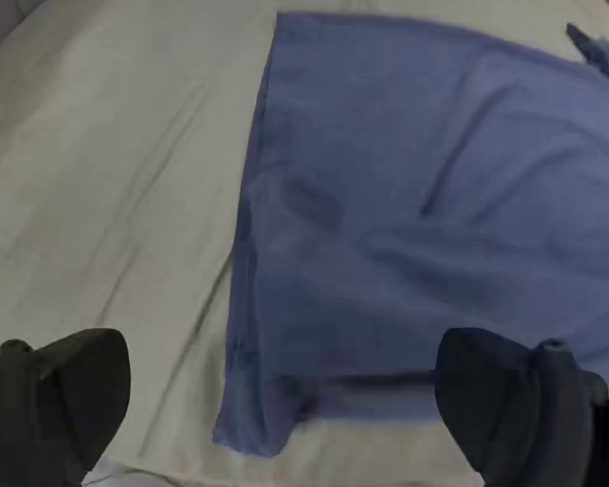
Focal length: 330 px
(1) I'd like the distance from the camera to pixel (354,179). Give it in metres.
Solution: 0.206 m
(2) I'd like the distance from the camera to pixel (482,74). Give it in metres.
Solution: 0.259 m
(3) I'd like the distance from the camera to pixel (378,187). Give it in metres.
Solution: 0.205 m
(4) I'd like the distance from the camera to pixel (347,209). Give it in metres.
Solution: 0.197 m
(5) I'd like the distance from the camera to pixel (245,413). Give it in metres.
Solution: 0.144 m
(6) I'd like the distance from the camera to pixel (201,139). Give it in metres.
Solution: 0.216 m
